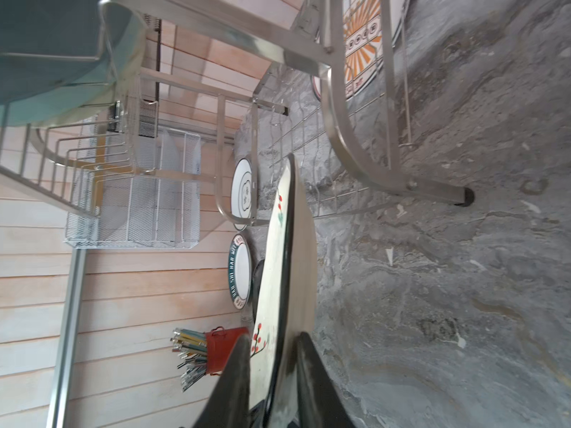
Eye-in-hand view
How much distance separates the camera from point [77, 381]? ~56.9cm.
Am I right that point [439, 37] is closer to the camera than point [328, 205], or not? Return a boolean. True
Is point [246, 19] nearer than 20cm to the camera or not? Return a boolean. True
What depth would a depth sensor at the camera report for point [456, 366]? ~22.1cm.
Estimate the distance between the camera and point [298, 130]. ~47.5cm.
Estimate the camera's range to point [49, 108]. ~13.3cm.
